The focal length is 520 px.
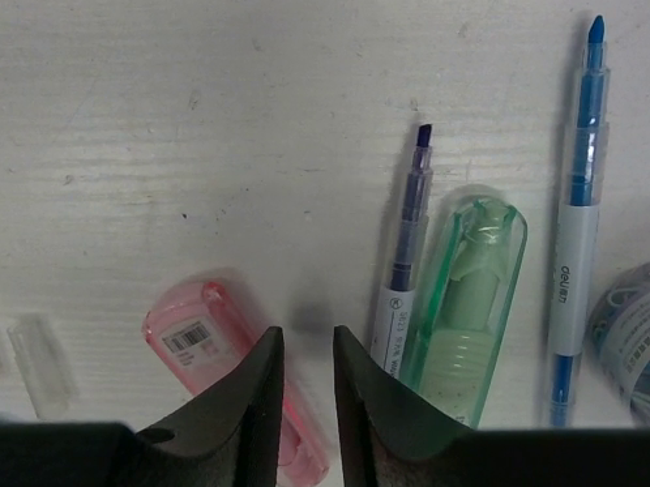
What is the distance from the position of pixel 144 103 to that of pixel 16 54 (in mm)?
32

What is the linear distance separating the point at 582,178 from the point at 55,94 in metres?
0.137

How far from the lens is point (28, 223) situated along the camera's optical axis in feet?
0.466

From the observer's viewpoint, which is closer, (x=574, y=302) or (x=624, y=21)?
(x=624, y=21)

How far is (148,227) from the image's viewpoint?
143 mm

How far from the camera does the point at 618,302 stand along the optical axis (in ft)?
0.500

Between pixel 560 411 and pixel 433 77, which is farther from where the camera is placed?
pixel 560 411

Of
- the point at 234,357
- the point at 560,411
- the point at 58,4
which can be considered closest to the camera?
the point at 58,4

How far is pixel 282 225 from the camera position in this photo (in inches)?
5.68

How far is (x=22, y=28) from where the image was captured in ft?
0.401

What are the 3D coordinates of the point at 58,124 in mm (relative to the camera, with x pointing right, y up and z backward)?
(-69, 31, -132)

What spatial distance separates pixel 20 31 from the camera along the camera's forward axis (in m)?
0.123

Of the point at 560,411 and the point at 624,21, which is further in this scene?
the point at 560,411

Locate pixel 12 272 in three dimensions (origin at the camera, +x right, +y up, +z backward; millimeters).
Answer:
(-92, -8, -148)

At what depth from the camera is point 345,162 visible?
0.451 ft

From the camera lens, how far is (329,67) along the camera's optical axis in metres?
0.128

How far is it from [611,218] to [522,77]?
0.049 metres

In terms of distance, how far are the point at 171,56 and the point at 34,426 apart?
110mm

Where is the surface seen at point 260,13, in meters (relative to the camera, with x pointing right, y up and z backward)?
(-0.015, 0.054, -0.123)

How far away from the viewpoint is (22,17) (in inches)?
4.78

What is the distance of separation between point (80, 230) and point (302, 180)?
0.064m

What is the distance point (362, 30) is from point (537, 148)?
55 mm

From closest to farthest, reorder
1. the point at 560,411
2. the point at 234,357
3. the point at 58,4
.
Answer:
the point at 58,4, the point at 234,357, the point at 560,411
